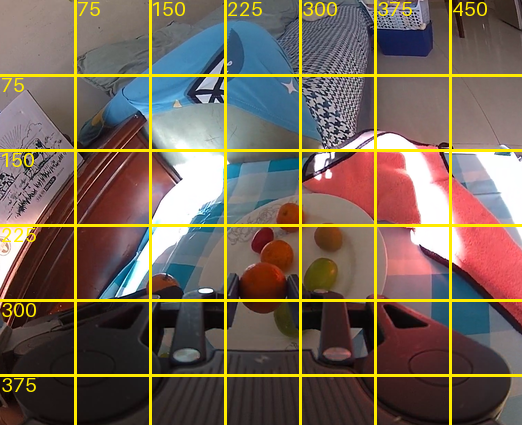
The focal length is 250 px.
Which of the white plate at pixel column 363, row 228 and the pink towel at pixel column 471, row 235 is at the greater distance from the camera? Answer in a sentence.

That's the white plate.

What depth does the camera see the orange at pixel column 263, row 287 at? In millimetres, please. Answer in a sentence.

I'd say 125 millimetres.

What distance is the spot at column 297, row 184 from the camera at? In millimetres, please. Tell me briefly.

357 millimetres or so.

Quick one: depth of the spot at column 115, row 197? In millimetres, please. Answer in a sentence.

Its depth is about 411 millimetres.

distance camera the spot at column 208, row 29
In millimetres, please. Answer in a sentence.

I'd say 292 millimetres.

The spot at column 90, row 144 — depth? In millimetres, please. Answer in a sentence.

The camera is 538 millimetres from the spot at column 90, row 144.

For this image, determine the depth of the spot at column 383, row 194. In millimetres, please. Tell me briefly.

Somewhere near 249 millimetres.

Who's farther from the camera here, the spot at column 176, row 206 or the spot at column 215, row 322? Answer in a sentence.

That would be the spot at column 176, row 206.

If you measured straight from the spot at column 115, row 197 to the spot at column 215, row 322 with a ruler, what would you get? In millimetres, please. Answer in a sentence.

They're about 408 millimetres apart.

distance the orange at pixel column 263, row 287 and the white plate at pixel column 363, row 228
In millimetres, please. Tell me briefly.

Estimated: 150 millimetres.

